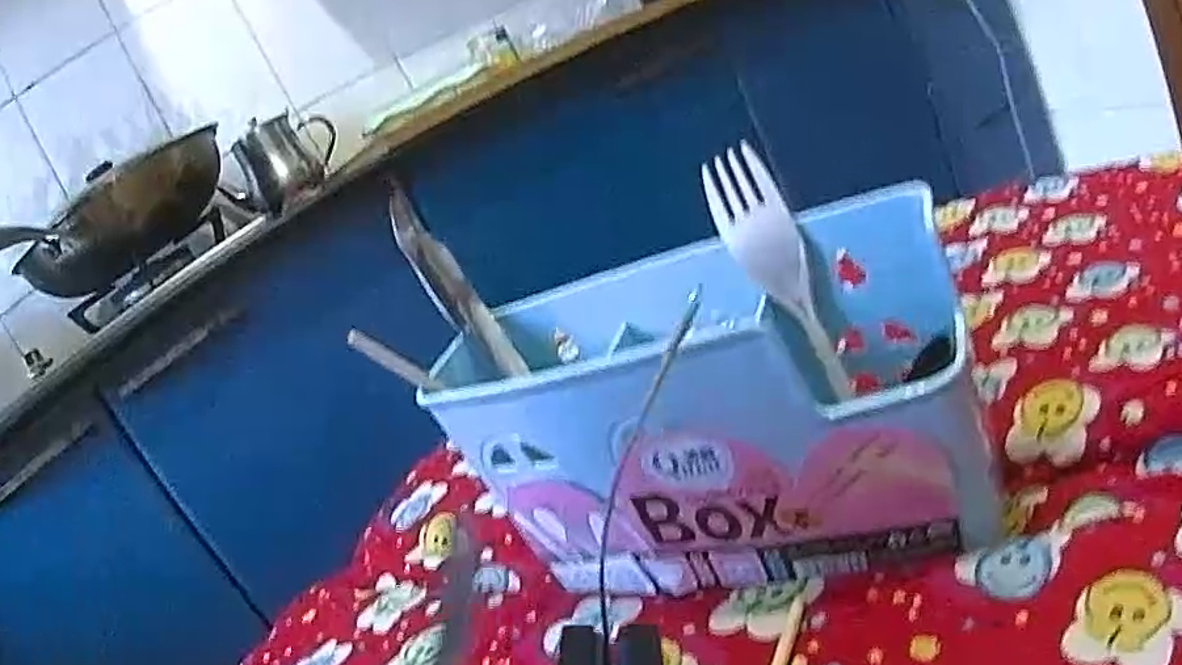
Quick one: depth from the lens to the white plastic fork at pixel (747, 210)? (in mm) About 268 mm from the camera.
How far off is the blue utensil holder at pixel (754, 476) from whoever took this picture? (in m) I'd estimate 0.257 m.
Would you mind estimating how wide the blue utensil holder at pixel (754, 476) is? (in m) Just about 0.125 m.
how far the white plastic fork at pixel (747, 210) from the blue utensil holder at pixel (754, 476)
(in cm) Best guess: 9.2 cm.
